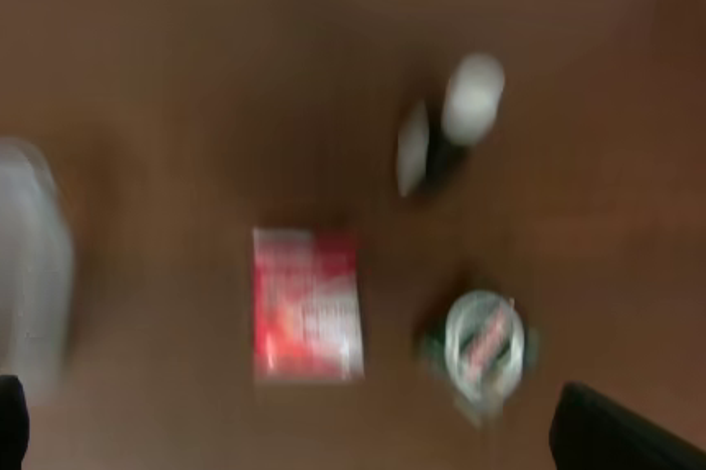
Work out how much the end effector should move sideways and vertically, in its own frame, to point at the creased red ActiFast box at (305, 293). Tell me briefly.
Go 0.009 m right and 0.110 m down.
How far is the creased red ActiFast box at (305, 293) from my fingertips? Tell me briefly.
0.247 m, roughly.
